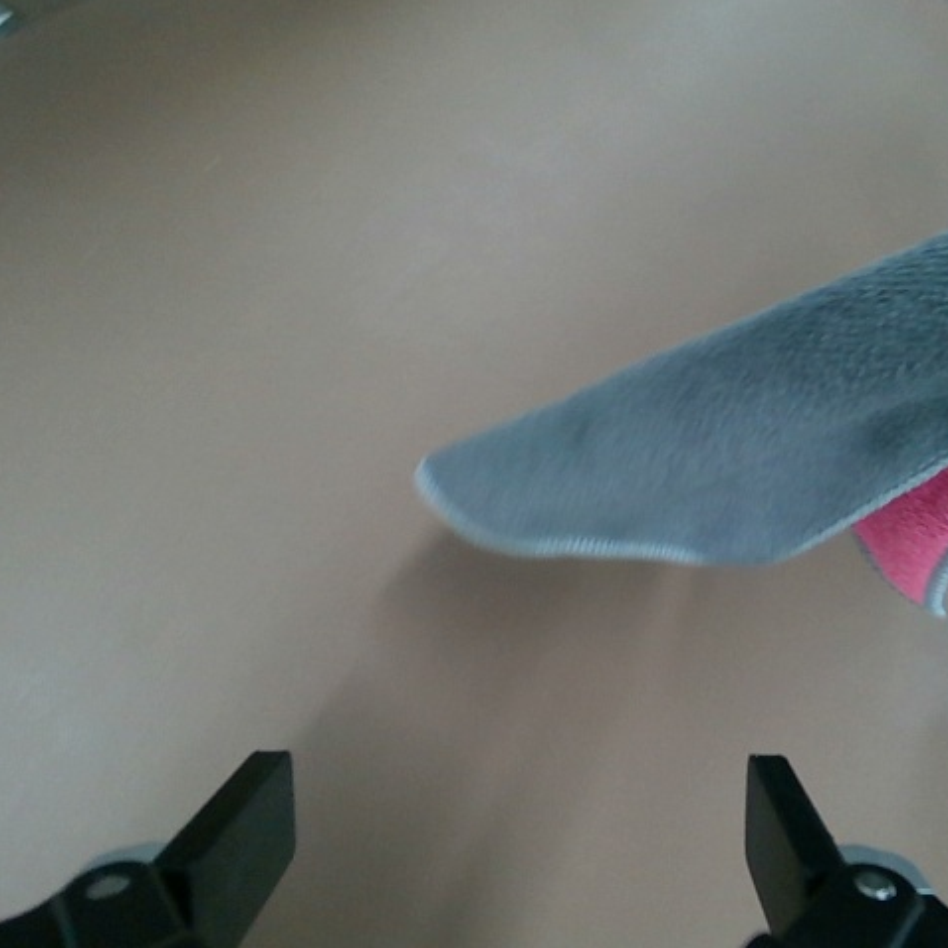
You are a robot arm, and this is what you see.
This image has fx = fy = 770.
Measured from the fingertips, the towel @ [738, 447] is 12.9 cm away.
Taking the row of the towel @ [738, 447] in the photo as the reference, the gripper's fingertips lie below it.
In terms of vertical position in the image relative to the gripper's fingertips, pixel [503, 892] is further down.
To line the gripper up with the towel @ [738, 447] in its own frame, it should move 6.4 cm right and 6.5 cm up.
